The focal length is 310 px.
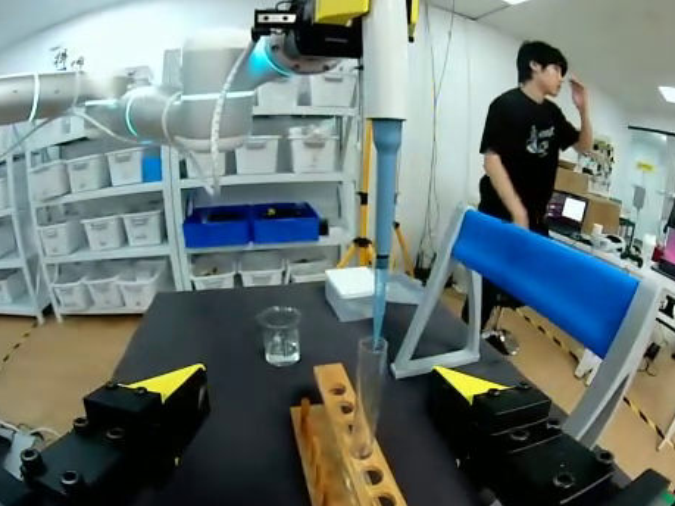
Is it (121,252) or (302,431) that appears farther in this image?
(121,252)

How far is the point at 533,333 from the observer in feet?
6.158

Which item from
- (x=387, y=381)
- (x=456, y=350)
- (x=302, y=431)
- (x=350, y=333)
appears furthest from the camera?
(x=350, y=333)

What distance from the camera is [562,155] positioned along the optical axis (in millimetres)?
2988

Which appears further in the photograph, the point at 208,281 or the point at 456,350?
the point at 208,281

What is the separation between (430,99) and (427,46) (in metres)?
0.523

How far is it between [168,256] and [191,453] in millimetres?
2063

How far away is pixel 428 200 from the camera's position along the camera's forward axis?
105.28 inches

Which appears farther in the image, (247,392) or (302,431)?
(247,392)

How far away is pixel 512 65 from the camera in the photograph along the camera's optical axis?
2.482 m

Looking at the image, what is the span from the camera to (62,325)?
1.637 m

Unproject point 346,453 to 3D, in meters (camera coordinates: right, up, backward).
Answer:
(0.010, -0.180, -0.238)

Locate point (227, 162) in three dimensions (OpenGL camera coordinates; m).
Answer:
(-0.680, 0.569, -1.793)

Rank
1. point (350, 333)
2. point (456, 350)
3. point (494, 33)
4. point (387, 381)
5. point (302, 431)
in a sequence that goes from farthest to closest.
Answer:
point (494, 33), point (350, 333), point (456, 350), point (387, 381), point (302, 431)

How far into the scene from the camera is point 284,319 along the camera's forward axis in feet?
1.636

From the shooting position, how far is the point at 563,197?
1715mm

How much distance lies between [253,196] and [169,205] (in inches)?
29.13

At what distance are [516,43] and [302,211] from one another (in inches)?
119.39

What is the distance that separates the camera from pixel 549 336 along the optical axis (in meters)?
1.811

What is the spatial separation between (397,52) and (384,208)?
88 mm

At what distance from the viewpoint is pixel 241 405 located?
39.0 cm

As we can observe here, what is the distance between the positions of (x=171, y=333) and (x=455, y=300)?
2253 mm

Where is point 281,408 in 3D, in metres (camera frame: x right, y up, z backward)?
(-0.077, -0.218, -0.394)
